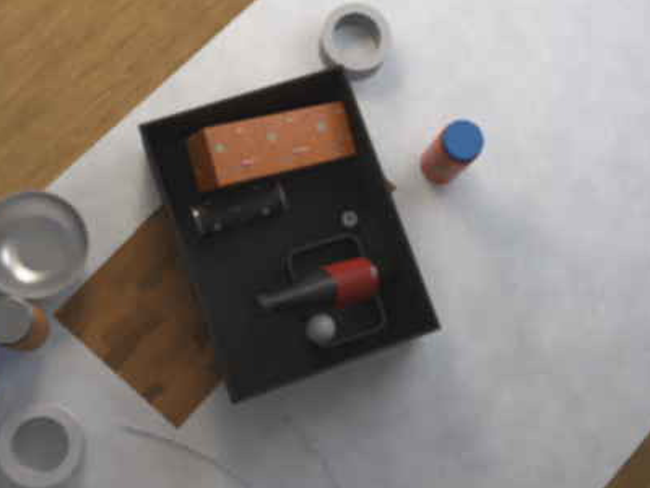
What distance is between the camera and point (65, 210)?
127.9cm

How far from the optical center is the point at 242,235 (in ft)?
4.38

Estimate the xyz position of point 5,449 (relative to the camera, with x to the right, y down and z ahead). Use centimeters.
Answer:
(-42.5, 27.3, 119.8)

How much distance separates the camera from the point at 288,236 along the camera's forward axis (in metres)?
1.34

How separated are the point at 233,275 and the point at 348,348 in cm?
20.2

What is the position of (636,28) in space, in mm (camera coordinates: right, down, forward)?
(516, -357, 1483)

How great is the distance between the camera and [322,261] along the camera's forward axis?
4.397 feet

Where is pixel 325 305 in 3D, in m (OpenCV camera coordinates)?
(0.001, 0.083, 1.218)

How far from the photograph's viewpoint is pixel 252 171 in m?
1.23

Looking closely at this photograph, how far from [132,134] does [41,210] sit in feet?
0.57

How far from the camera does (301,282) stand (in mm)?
1211

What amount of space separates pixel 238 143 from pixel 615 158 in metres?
0.62

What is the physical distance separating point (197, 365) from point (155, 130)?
13.33 inches

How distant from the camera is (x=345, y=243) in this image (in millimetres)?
1345

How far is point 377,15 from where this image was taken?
1.38m

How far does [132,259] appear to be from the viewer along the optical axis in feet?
4.30
